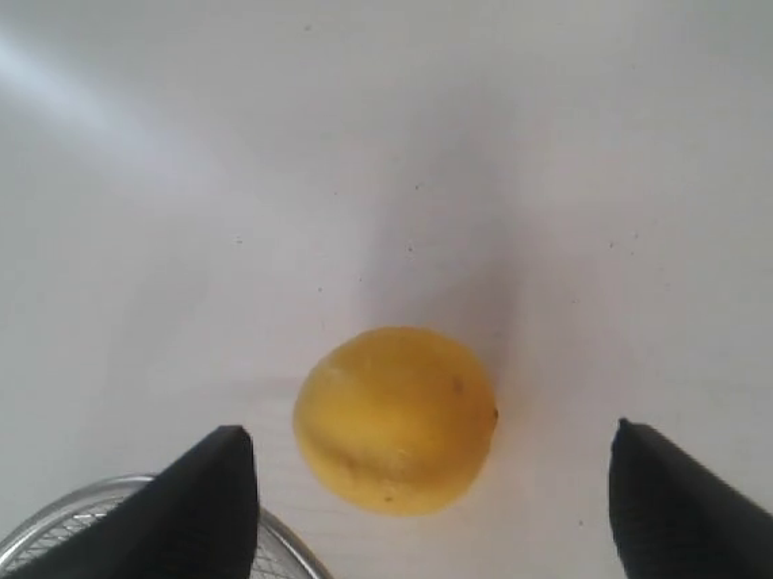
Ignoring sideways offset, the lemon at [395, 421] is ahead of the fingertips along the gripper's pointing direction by 5.3 cm.
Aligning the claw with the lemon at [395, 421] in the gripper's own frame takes 0.9 cm to the left and 2.2 cm down.
